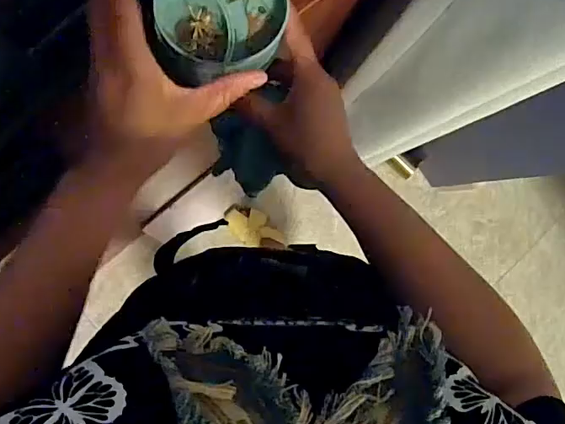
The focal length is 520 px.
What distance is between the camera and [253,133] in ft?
1.460

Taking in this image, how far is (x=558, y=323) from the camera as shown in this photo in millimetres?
1542

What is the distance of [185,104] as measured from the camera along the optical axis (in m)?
0.324

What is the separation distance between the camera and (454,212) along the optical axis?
1.486 meters

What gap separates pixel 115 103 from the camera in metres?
0.303

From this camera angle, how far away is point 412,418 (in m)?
0.204

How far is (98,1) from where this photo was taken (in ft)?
0.941
